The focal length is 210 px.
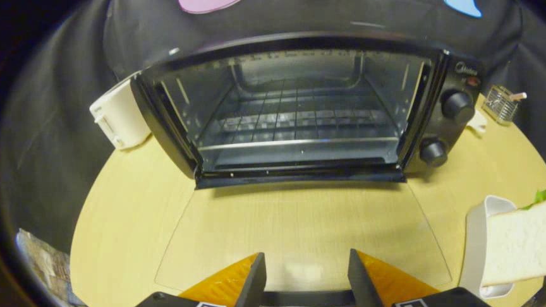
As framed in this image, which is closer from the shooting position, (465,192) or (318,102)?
(465,192)

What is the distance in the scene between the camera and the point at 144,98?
16.9 cm

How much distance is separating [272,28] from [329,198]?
0.692ft

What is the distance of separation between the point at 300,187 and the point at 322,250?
9.4 cm

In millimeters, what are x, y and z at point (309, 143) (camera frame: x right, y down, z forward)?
(47, -16, 262)

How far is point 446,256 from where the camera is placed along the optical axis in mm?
134

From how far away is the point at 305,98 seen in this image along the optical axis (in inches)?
13.86

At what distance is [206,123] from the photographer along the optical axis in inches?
10.58

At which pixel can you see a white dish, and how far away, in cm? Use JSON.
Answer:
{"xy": [476, 235], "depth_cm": 11.9}

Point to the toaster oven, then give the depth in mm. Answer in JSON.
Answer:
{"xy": [304, 110], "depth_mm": 334}

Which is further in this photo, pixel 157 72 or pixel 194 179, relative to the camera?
pixel 194 179

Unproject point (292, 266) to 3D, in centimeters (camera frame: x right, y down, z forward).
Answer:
(1.5, 12.6, 17.4)

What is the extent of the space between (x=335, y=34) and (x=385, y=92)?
14.2 cm

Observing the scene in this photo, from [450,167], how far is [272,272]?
0.984ft

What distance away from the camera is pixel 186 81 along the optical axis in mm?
215

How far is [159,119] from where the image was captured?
0.627ft

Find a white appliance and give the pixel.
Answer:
(117, 114)

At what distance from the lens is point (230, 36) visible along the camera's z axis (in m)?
0.144

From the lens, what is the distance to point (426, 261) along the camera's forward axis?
0.457 ft
